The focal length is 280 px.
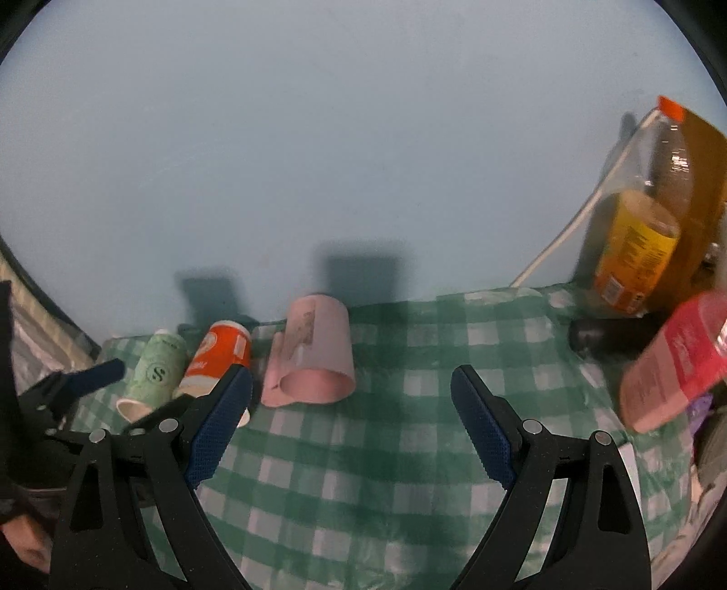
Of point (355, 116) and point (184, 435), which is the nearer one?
point (184, 435)

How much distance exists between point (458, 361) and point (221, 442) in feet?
0.814

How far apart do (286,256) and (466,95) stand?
0.234 m

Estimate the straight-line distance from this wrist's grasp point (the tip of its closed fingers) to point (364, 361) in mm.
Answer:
175

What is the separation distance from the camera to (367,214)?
252 mm

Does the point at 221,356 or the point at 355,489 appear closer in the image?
the point at 355,489

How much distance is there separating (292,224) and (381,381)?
18.1 cm

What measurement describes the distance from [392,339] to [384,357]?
0.080 feet

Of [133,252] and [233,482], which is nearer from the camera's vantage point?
[233,482]

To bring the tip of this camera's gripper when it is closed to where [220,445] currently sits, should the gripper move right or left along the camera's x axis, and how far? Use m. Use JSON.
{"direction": "left", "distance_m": 0.045}

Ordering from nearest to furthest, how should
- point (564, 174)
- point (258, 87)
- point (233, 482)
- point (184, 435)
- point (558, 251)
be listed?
point (184, 435) → point (258, 87) → point (564, 174) → point (233, 482) → point (558, 251)

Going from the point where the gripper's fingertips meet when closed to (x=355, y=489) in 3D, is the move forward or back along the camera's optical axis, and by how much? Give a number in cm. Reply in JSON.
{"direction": "forward", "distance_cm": 7.7}

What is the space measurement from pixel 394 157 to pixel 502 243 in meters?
0.148

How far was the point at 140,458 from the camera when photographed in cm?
5.2

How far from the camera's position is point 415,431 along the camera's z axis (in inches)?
9.17

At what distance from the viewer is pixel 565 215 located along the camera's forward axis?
227 mm

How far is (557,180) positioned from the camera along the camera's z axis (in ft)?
0.662

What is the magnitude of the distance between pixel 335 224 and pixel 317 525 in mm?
284

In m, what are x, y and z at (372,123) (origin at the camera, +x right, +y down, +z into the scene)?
(0.015, -0.133, 0.189)

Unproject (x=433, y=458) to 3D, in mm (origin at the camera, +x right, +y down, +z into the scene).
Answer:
(71, 145, 211)

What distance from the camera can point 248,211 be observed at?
0.251m

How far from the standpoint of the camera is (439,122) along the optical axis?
183 millimetres

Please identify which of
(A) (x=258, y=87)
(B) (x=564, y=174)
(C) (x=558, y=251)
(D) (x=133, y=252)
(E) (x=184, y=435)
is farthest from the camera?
(D) (x=133, y=252)

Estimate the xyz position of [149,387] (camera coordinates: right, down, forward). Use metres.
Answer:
(-0.236, 0.108, 0.249)

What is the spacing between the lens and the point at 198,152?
0.201 meters

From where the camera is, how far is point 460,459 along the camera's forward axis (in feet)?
0.667

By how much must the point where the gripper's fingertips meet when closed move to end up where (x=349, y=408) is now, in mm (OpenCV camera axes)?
(-5, 78, 136)
